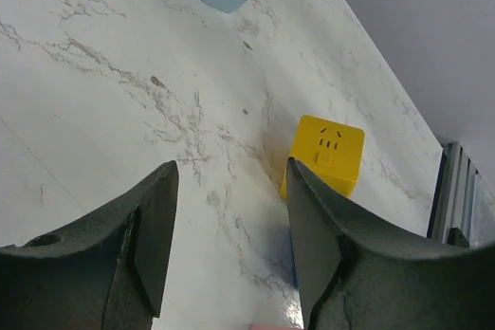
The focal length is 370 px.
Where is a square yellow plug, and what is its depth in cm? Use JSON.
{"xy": [329, 146], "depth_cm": 32.1}
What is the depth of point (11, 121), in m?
0.228
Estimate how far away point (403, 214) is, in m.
0.491
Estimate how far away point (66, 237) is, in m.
0.077
